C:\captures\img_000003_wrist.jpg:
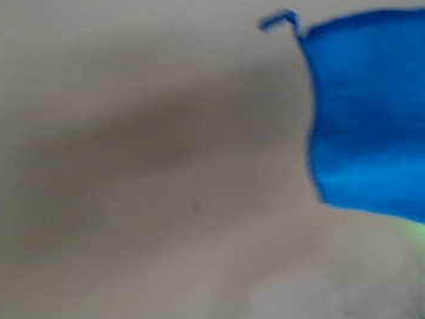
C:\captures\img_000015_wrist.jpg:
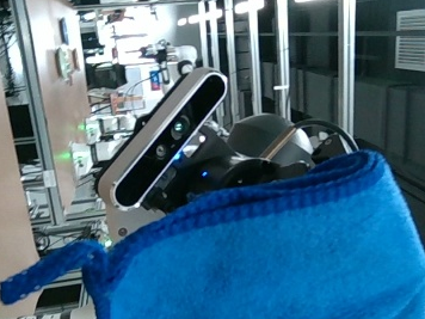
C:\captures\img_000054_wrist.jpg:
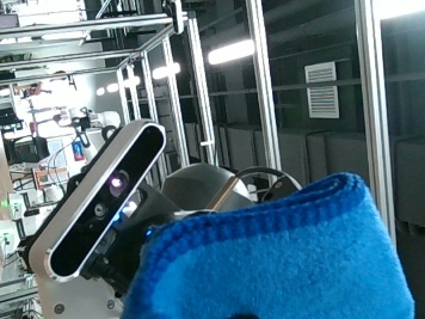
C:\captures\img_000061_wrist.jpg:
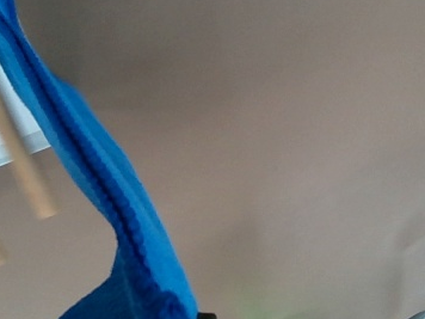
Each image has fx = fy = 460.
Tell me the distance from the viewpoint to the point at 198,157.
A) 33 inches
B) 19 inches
B)
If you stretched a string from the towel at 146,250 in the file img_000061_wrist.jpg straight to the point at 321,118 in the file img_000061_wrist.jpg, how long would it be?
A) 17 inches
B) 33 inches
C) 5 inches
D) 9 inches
A)
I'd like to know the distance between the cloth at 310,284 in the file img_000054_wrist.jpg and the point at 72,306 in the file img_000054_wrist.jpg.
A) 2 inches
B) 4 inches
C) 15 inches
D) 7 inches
D)
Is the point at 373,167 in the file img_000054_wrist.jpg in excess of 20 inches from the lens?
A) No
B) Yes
B)
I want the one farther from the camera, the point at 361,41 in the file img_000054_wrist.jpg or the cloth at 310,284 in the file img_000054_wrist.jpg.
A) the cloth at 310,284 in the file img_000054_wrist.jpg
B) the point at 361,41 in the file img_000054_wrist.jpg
B)
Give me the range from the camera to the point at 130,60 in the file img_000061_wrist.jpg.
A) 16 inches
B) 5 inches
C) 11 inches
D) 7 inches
A)
